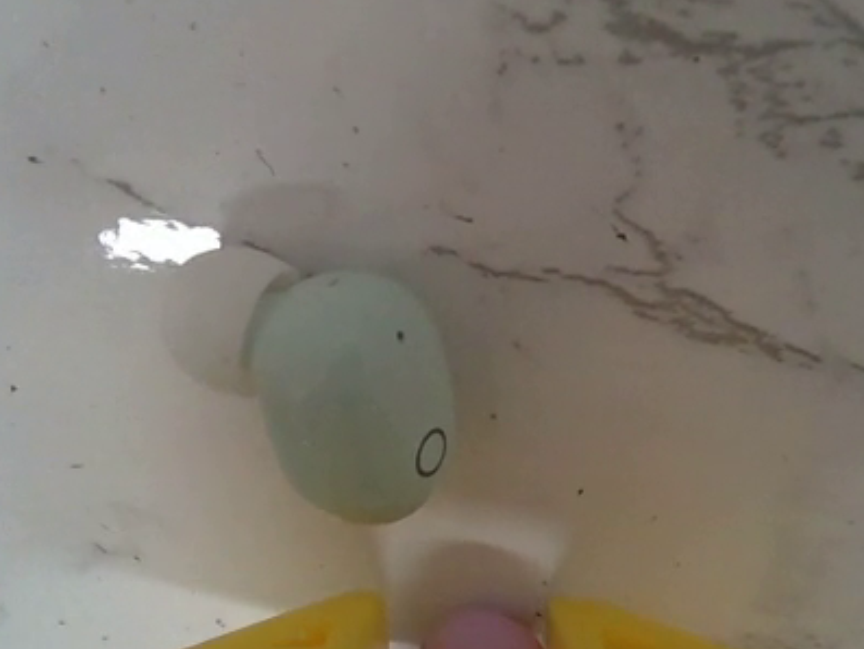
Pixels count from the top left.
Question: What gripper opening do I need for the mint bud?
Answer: Roughly 1.5 centimeters.

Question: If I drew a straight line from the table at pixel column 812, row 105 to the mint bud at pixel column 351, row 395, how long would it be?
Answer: About 4.0 centimeters, straight-line.

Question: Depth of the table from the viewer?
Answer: About 6.2 centimeters from the camera.

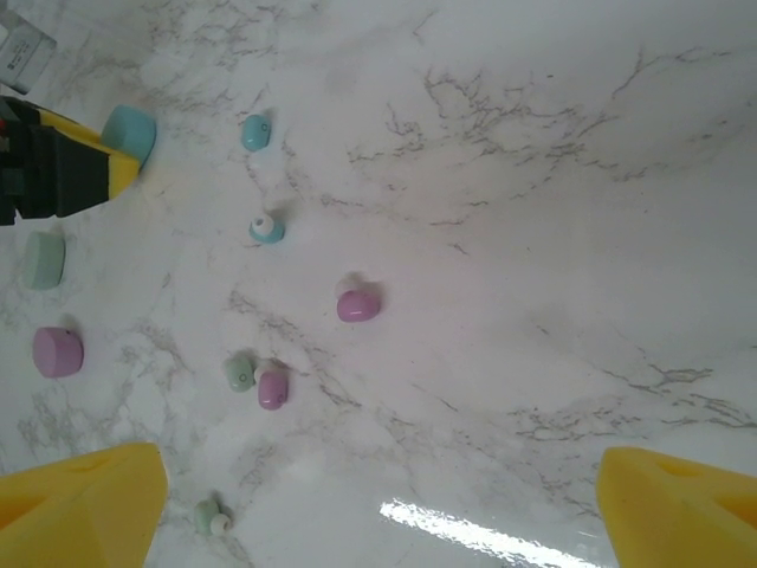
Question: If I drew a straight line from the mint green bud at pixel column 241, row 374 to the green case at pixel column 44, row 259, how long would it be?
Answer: About 31.8 centimeters, straight-line.

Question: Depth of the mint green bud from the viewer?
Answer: About 27.8 centimeters from the camera.

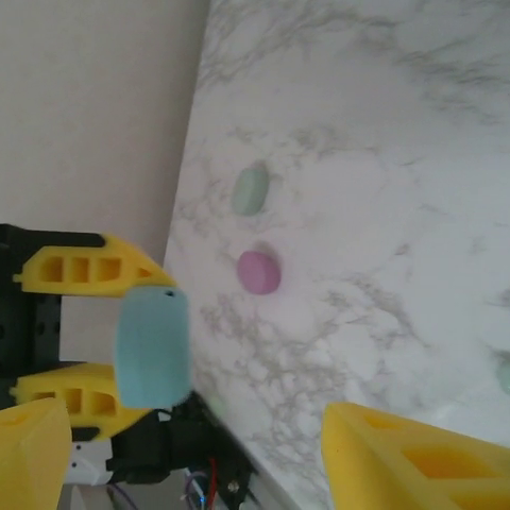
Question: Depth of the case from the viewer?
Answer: About 14.4 centimeters from the camera.

